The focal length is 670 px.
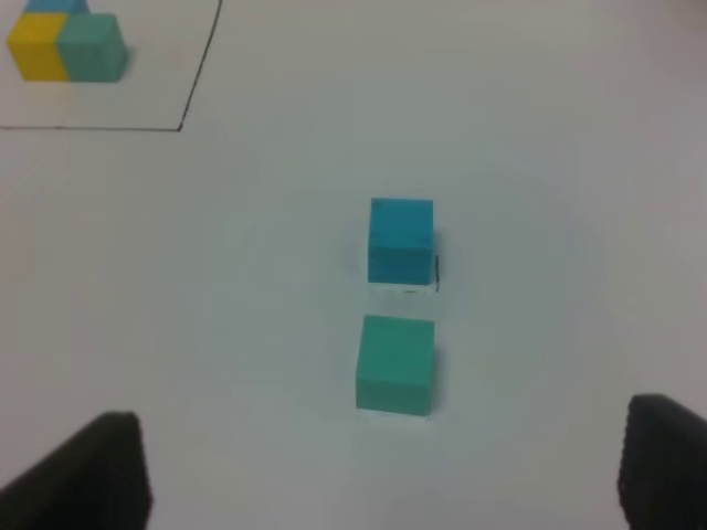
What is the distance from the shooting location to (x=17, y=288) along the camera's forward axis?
1.443 feet

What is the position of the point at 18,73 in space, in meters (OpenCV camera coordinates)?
(-0.287, -0.164, 0.578)

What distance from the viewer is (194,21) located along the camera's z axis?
0.625 m

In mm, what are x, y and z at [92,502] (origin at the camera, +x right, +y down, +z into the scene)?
(-38, 34, 98)

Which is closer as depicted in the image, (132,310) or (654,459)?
(654,459)

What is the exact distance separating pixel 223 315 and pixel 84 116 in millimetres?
234

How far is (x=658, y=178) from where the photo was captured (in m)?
0.500

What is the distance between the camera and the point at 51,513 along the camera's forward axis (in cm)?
8.7

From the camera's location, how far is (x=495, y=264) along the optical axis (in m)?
0.451

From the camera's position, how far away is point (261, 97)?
559mm

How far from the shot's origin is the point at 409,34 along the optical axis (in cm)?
61.2

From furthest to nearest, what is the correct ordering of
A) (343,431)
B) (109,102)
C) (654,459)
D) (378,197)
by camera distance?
1. (109,102)
2. (378,197)
3. (343,431)
4. (654,459)

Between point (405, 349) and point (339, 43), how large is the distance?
0.341m

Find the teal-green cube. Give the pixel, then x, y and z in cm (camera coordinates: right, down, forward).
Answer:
[396, 362], at (2.2, 5.3, 36.7)

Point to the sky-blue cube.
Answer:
(400,237)

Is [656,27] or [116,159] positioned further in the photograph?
[656,27]

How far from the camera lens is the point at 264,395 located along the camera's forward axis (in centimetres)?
39.2

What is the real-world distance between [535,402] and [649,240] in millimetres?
156

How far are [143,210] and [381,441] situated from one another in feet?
0.792
